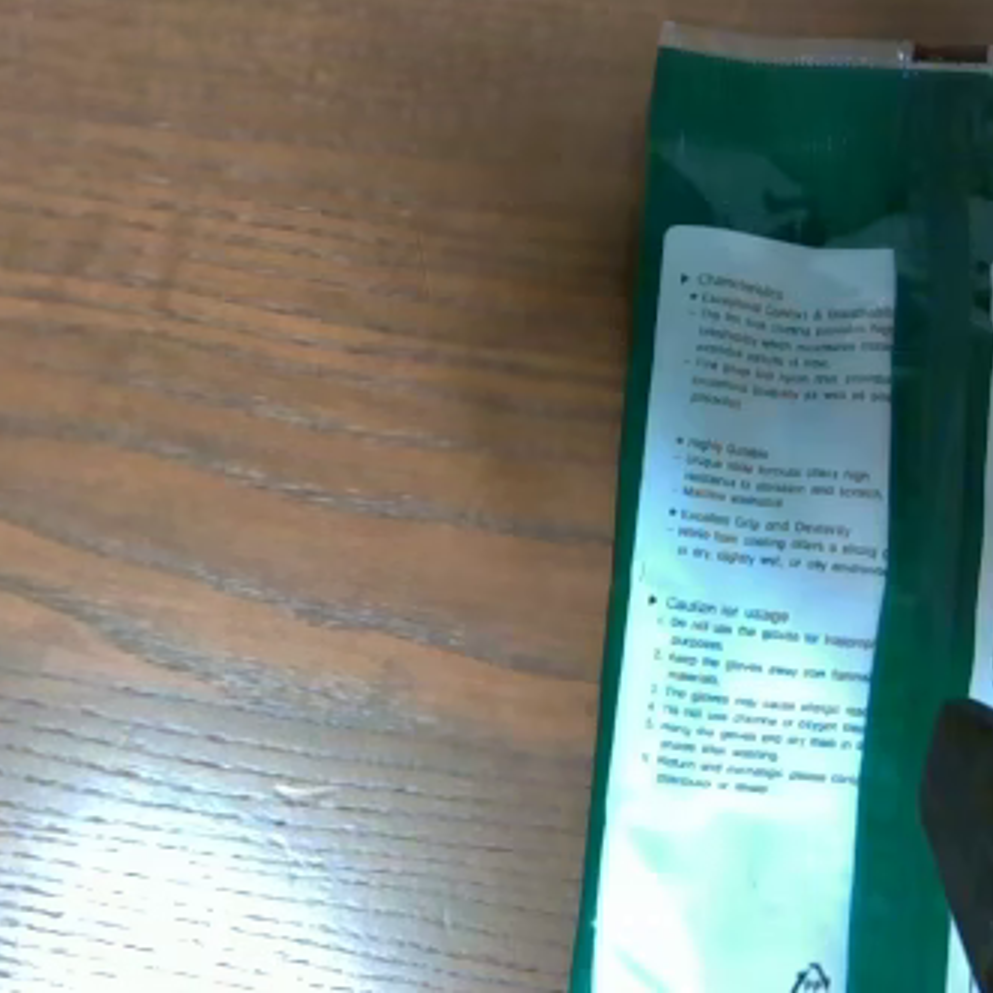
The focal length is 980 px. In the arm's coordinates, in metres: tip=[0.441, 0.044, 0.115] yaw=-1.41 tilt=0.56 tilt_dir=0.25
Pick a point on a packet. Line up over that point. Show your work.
Packet: at (988, 256)
Spot straight below the gripper: (441, 676)
Error right in the picture: about 0.116 m
Error up in the picture: about 0.090 m
Picture right, in the arm's axes = (cos(yaw), sin(yaw)) = (cos(-1.41), sin(-1.41)) = (0.160, -0.987)
Picture up, in the arm's axes = (-sin(yaw), cos(yaw)) = (0.987, 0.160)
Move = error right * picture right + error up * picture up = 0.116 * (0.160, -0.987) + 0.090 * (0.987, 0.160) = (0.107, -0.100) m
New position = tip + move = (0.441, 0.044) + (0.107, -0.100) = (0.548, -0.056) m
Length of the move = sqrt(0.107^2 + (-0.100)^2) = 0.146 m
Lined up to begin with (within 0.02 m)? 0.146 >= 0.02, so no
